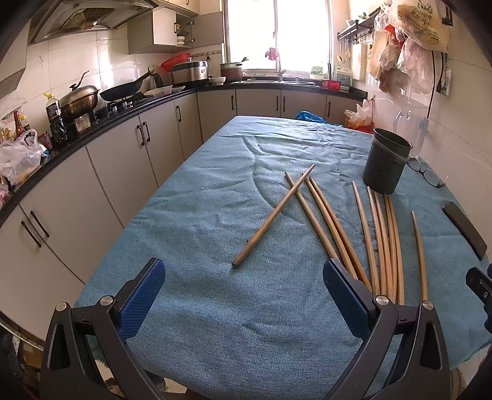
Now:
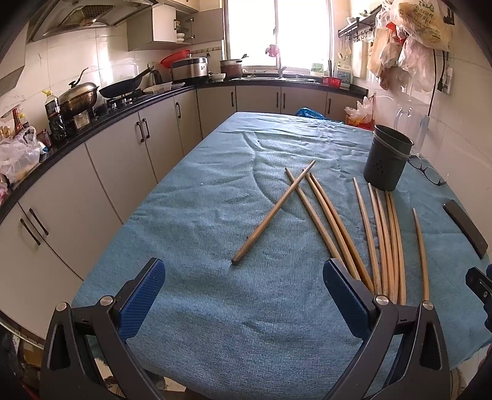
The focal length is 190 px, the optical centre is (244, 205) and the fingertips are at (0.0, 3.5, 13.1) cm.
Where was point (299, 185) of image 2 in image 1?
[298, 189]
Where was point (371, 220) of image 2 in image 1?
[370, 223]
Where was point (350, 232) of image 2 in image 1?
[349, 235]
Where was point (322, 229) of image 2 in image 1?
[321, 232]
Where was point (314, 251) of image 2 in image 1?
[313, 255]
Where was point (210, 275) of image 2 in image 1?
[211, 278]
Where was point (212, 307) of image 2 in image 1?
[213, 309]
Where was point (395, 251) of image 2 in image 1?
[393, 254]
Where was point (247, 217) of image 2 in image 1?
[247, 221]
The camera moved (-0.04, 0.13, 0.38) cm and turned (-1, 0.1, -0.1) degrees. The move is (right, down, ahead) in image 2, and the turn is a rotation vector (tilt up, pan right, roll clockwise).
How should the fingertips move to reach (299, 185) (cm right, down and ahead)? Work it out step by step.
Same point in image 1: (298, 189)
Lens distortion: small
Without the rotation = (298, 189) rotated by (1, -0.1, 0.1) degrees = (298, 186)
Parallax in x = 298 - 299 = -1 px, too small to triangulate
Depth ≈ 28.2 cm
Right of the camera ≈ 8.4 cm
Down from the camera ≈ -3.0 cm
From the fingertips = (right, down, depth) - fingertips = (8.4, -3.0, 28.2) - (0.0, 3.5, 13.1) = (8.4, -6.5, 15.1) cm
Is that point where the fingertips would close? no
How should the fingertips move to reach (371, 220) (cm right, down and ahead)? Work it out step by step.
Same point in image 1: (370, 223)
Lens distortion: too large to triangulate
Depth ≈ 22.1 cm
Right of the camera ≈ 17.7 cm
Down from the camera ≈ 2.1 cm
From the fingertips = (right, down, depth) - fingertips = (17.7, 2.1, 22.1) - (0.0, 3.5, 13.1) = (17.7, -1.4, 9.0) cm
Is that point where the fingertips would close? no
